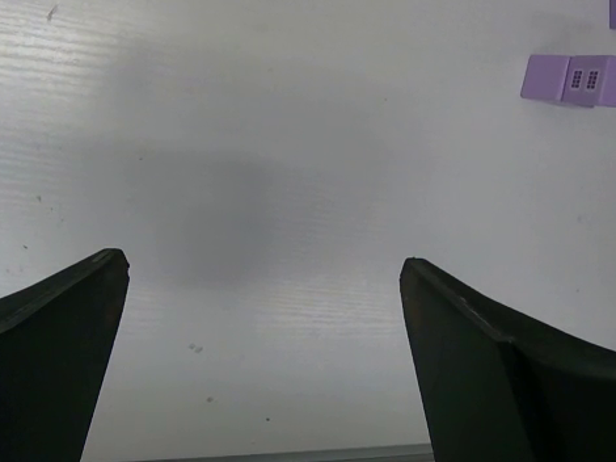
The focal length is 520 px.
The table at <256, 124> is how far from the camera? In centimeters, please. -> 30.2
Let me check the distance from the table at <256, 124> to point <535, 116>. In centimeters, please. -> 20.5
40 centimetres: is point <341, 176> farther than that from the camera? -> No
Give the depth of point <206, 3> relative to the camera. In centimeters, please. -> 27.4
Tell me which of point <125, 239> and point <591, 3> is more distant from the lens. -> point <591, 3>
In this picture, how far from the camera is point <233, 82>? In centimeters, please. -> 29.0
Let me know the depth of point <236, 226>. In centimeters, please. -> 31.5
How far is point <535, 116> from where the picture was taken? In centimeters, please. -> 36.9
